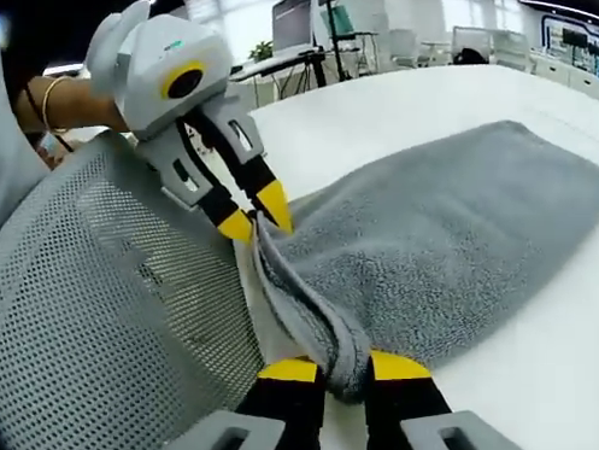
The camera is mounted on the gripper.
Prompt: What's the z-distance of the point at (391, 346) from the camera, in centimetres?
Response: 11.3 cm.

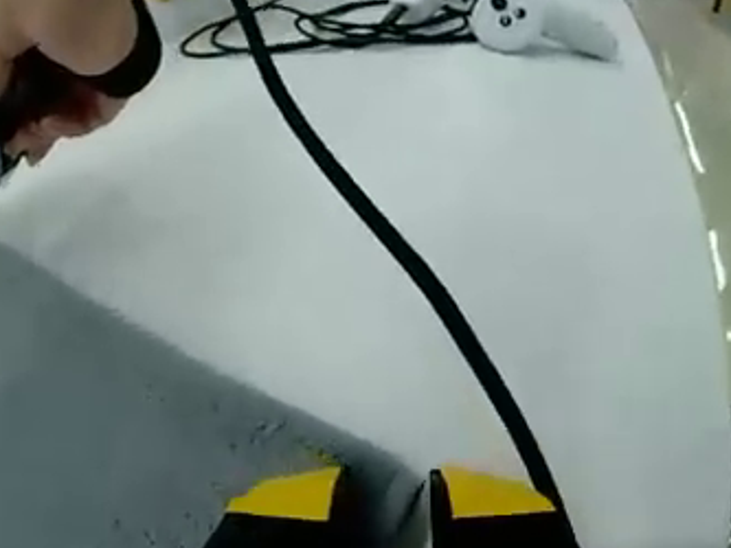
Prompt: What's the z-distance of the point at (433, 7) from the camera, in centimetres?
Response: 39.9 cm.

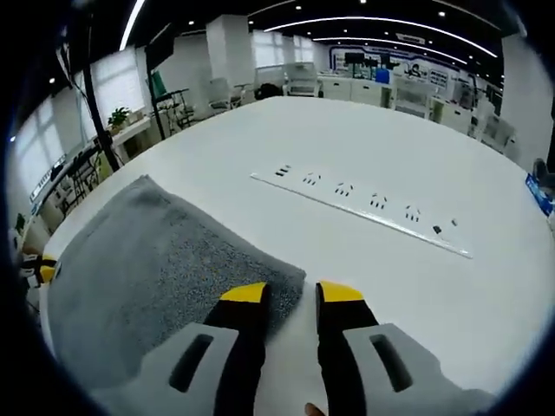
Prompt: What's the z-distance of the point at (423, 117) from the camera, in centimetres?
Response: 154.8 cm.

